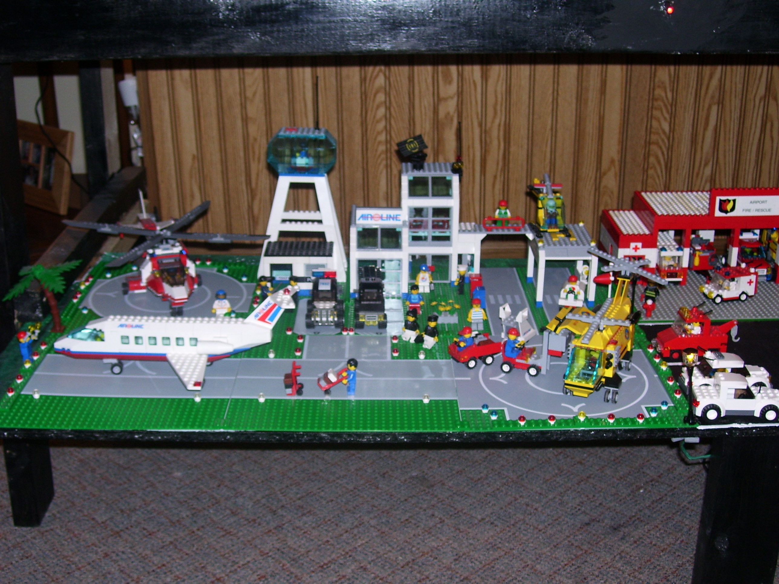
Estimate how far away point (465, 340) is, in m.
1.25
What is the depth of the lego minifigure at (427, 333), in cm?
129.6
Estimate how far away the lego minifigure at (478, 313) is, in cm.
134.9
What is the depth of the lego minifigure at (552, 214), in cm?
146.4
